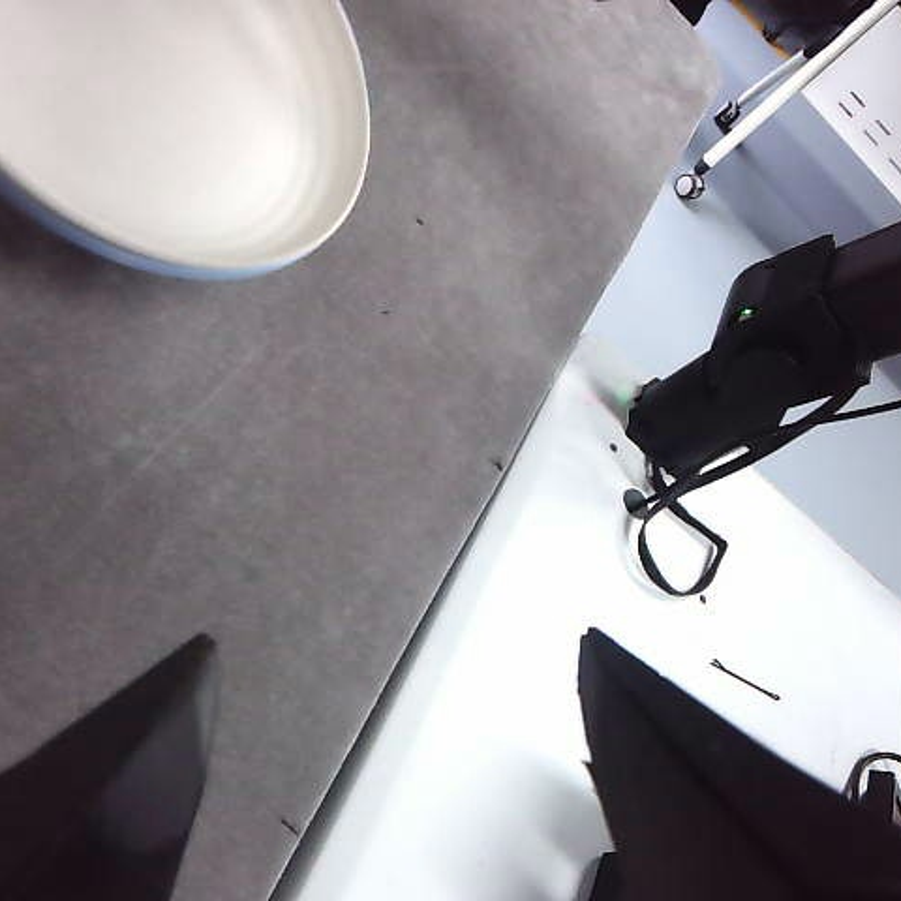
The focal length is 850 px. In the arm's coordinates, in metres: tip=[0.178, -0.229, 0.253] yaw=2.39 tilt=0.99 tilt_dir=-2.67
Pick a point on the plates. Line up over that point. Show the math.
Plates: at (145, 113)
Going straight down, the gripper lands at: (102, 843)
Gap right in the picture ≈ -0.043 m, ignoring height (the point only appears right of the landing spot because of the viewpoint)
Gap up in the picture ≈ 0.306 m
Picture right, in the arm's axes = (cos(yaw), sin(yaw)) = (cos(2.39), sin(2.39)) = (-0.731, 0.683)
Picture up, in the arm's axes = (-sin(yaw), cos(yaw)) = (-0.683, -0.731)
Move = gap right * picture right + gap up * picture up = -0.043 * (-0.731, 0.683) + 0.306 * (-0.683, -0.731) = (-0.178, -0.253) m
Target = tip + move = (0.178, -0.229) + (-0.178, -0.253) = (0.000, -0.482) m
Length of the move = sqrt((-0.178)^2 + (-0.253)^2) = 0.309 m
Already lined up (within 0.02 m)? 0.309 >= 0.02, so no
